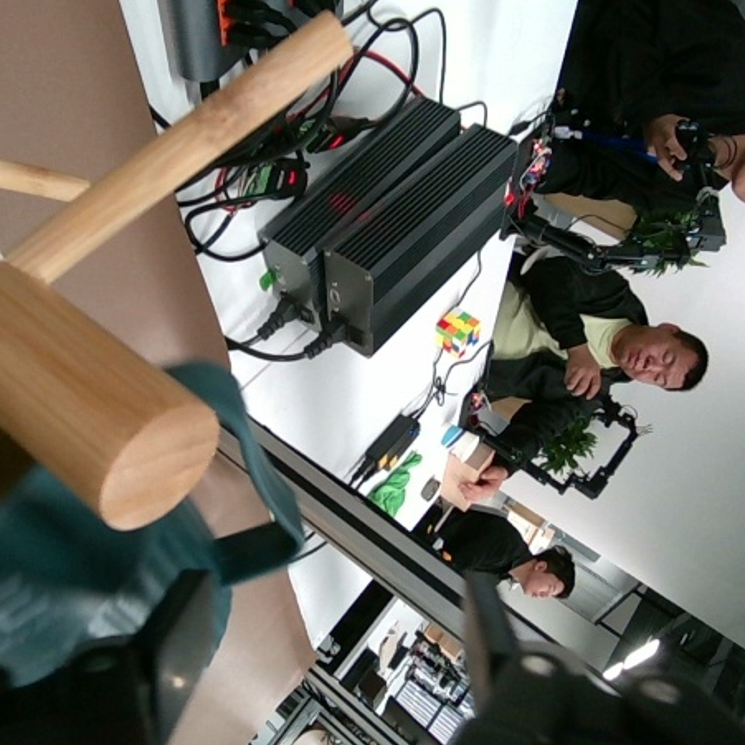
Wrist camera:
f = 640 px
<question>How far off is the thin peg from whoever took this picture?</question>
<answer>The thin peg lies at roughly 0.124 m from the camera.</answer>
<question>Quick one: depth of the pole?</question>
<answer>The distance between the lens and the pole is 0.096 m.</answer>
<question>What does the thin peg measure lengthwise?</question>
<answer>The estimated length of the thin peg is 0.077 m.</answer>
